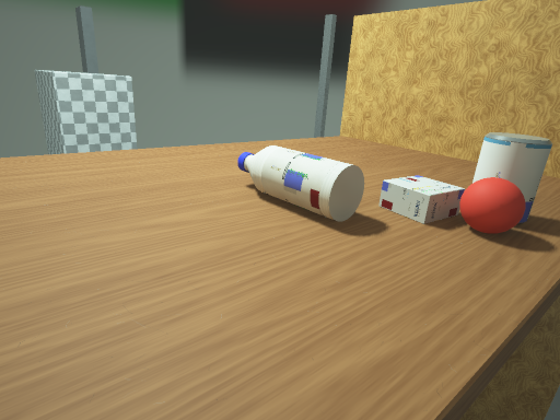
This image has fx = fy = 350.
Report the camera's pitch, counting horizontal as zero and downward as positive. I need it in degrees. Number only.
20

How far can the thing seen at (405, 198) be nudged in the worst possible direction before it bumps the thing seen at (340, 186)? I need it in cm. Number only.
5

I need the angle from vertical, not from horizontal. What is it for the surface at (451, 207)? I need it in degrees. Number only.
0

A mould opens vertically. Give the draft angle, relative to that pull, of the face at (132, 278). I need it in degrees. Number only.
90

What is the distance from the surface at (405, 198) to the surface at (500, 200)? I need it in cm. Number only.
11

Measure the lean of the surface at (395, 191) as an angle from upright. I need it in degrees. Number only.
1

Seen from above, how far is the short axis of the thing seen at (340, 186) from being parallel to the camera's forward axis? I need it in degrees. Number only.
46

